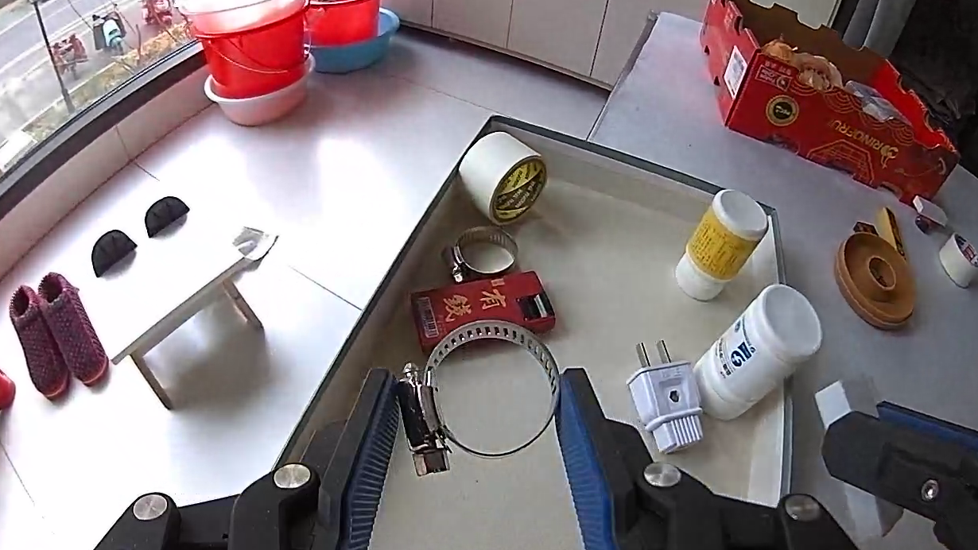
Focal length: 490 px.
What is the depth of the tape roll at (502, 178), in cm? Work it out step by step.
Real span ~ 4.5 cm
Edges: (473, 204), (529, 148)
Span in the image = sqrt((529 - 473)**2 + (204 - 148)**2) = 79 px
Depth = focal length * real span / span in the image = 490 * 4.5 / 79 = 27.9 cm
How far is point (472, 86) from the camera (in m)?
1.417
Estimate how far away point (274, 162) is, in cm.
114.1
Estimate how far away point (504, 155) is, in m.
0.267
